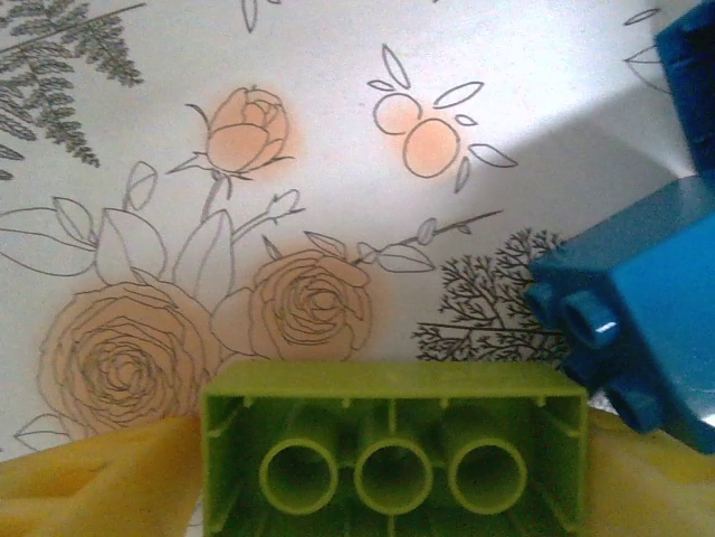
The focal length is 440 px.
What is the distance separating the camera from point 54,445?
0.310 ft

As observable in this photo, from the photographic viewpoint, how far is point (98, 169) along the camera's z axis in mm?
92

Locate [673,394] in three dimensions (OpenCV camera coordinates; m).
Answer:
(0.046, 0.018, 0.063)

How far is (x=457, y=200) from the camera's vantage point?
0.303ft

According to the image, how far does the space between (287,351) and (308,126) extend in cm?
4.8

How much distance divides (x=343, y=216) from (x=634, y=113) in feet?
0.216

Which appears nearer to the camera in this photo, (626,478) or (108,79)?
(626,478)

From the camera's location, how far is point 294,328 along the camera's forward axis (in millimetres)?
93

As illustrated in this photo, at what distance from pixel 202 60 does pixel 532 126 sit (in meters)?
0.071

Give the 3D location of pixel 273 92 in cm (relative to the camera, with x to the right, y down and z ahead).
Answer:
(-1.9, -3.7, 9.1)

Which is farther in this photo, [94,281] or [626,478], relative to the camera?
[94,281]

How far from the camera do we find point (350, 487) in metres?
0.085

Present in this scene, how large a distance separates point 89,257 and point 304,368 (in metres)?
0.052

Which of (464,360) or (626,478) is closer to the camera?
(626,478)

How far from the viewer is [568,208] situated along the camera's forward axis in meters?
0.093

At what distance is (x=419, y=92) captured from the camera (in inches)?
3.60

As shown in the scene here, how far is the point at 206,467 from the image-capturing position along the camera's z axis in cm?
7.2
